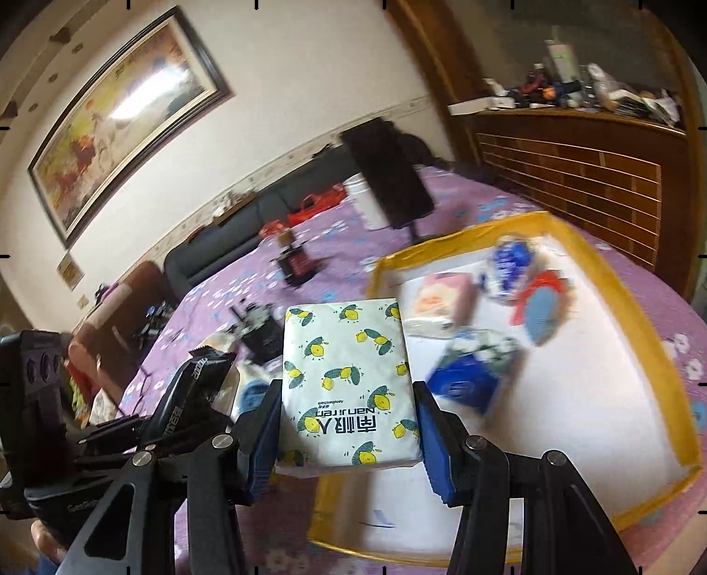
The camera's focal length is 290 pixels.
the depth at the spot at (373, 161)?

Approx. 0.367m

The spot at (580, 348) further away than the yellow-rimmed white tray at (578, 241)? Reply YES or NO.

NO

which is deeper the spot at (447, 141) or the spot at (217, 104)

The spot at (447, 141)

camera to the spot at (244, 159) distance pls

Approx. 1.625m

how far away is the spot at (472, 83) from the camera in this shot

Approx. 1.129m

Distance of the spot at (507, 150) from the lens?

Approx. 0.998m

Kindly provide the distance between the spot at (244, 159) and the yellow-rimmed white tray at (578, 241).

Approx. 1.859m

